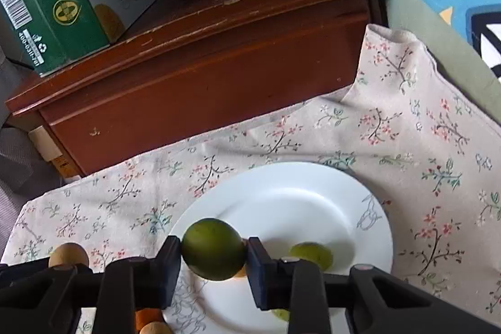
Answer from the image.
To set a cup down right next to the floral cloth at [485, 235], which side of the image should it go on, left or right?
Right.
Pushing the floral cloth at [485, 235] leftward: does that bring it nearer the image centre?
Yes.
